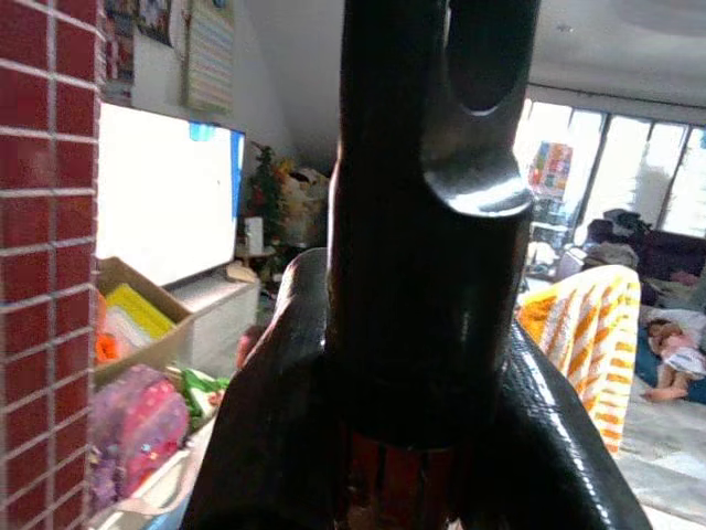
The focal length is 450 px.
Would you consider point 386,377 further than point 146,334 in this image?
No

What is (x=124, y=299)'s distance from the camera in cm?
106.3

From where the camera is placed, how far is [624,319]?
0.855 m

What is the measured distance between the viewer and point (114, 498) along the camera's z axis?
0.748 meters

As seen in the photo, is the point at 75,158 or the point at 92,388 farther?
the point at 92,388

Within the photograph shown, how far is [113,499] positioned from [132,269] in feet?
1.754

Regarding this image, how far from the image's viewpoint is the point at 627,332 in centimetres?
86.2

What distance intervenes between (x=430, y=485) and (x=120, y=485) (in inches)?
34.06

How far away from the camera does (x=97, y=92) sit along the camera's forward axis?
433mm

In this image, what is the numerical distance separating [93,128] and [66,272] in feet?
0.469

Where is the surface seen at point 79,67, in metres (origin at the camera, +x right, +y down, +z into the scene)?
(-0.249, -0.176, 0.405)

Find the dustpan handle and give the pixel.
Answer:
[429,222]

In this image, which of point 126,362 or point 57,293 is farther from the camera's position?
point 126,362

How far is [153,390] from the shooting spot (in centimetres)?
86.4

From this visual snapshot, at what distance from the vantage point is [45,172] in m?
0.395

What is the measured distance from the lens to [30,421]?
1.444ft

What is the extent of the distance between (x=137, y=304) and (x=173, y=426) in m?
0.334

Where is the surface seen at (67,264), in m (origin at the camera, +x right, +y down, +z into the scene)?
(-0.284, 0.001, 0.441)
